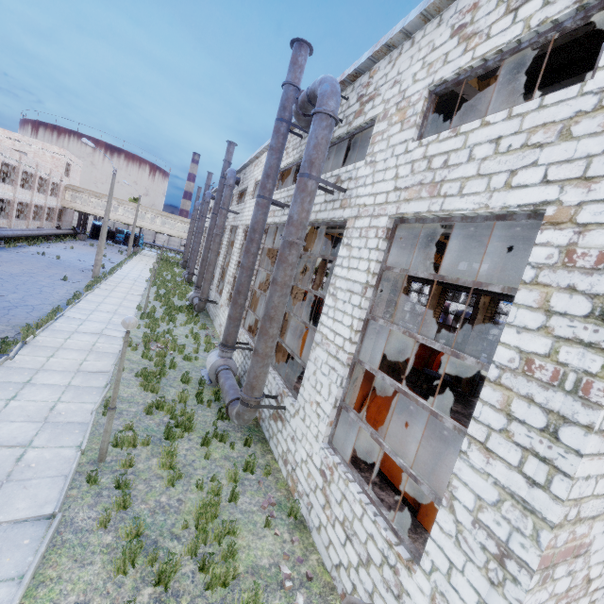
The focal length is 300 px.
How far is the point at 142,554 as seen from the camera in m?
5.22

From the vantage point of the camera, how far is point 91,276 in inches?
995

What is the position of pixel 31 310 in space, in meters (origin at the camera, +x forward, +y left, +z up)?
(14.49, 12.98, -0.43)

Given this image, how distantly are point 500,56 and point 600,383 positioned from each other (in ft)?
16.2

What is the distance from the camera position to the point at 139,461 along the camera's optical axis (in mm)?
7195

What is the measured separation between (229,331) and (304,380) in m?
4.84

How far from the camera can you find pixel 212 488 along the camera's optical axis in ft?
22.3

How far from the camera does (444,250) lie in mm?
27297

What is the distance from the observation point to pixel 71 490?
6.03 m

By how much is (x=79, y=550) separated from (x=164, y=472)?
7.01ft

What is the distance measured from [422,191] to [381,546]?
6025 millimetres

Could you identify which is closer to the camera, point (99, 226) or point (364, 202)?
point (364, 202)

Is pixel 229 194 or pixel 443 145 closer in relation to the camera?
pixel 443 145

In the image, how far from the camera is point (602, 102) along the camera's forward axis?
331 cm

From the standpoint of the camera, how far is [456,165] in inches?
194

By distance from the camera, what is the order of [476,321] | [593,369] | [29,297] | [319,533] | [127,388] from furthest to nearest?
[476,321], [29,297], [127,388], [319,533], [593,369]

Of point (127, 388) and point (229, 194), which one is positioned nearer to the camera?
point (127, 388)

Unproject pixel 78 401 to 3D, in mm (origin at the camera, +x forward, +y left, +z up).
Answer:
(8789, 6496, -2898)

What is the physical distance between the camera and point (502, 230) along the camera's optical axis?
4.94 meters

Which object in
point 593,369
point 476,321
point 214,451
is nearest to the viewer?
point 593,369

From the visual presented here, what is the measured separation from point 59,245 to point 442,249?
43.4 m

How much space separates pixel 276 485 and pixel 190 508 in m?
2.15

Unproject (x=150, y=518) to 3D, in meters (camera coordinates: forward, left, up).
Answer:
(5.89, 2.95, -4.22)
